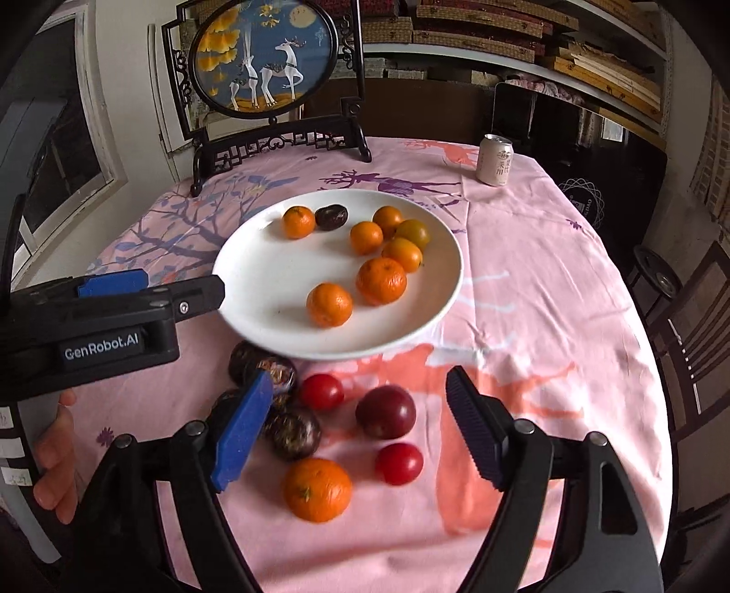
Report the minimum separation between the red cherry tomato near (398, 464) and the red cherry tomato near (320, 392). 5 cm.
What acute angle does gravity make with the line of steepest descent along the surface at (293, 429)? 81°.
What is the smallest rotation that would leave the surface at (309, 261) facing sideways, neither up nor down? 88°.
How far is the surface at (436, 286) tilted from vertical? 55°.
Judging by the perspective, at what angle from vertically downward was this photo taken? 42°.
